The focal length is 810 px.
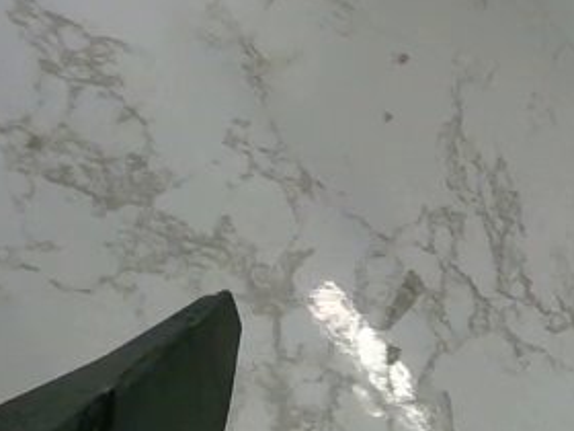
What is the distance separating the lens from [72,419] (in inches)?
3.67

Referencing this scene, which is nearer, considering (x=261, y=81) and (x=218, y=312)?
(x=218, y=312)

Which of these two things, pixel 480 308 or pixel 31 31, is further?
pixel 31 31

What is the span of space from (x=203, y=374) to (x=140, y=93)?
0.207 metres

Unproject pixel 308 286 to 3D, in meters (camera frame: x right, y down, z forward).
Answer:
(0.009, 0.028, 0.318)

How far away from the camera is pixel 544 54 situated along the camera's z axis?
0.292 metres

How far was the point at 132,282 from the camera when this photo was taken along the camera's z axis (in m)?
0.331

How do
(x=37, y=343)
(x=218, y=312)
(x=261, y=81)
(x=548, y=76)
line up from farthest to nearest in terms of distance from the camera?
(x=37, y=343) → (x=261, y=81) → (x=548, y=76) → (x=218, y=312)

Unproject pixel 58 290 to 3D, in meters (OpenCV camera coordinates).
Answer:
(-0.088, 0.030, 0.337)

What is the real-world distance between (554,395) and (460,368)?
3.9cm

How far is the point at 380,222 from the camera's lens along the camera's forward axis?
0.310 m

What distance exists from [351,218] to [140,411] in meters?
0.213

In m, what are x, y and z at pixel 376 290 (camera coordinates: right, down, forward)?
(0.035, 0.029, 0.313)

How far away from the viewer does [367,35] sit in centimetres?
30.3

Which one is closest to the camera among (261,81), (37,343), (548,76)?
(548,76)

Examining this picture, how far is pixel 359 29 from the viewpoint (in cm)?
30.4

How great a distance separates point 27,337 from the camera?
341 millimetres

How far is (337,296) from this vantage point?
12.46 inches

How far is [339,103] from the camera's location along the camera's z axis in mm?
308

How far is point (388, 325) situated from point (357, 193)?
0.173ft

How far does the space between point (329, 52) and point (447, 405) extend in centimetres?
14.5

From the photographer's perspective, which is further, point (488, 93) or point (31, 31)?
point (31, 31)
